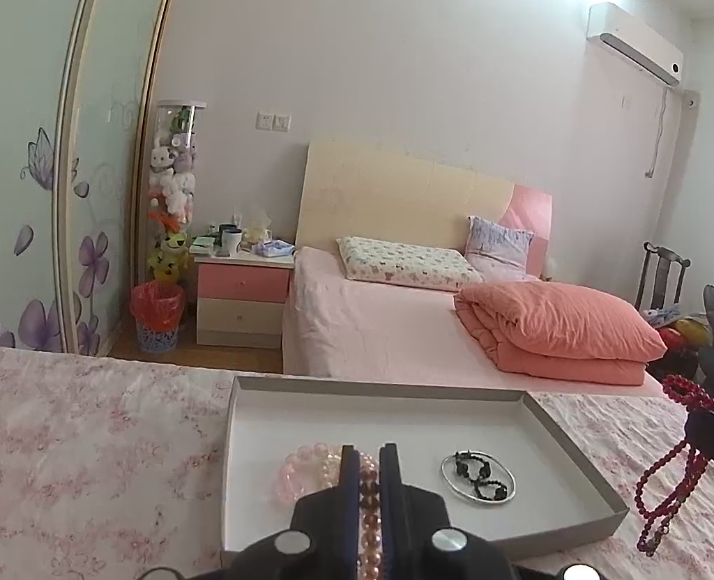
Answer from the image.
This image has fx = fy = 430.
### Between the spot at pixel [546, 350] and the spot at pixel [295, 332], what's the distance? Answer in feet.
2.9 ft

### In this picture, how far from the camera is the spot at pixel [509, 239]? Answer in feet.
7.6 ft

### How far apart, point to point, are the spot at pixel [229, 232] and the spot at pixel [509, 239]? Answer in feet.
4.9 ft

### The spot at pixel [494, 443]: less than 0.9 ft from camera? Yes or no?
no

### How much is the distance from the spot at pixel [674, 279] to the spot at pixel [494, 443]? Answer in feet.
9.4 ft

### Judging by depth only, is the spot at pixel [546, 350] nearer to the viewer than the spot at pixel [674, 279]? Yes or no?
yes

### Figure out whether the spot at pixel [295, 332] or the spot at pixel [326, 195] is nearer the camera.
the spot at pixel [295, 332]

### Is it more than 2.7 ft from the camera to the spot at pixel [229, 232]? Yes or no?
yes

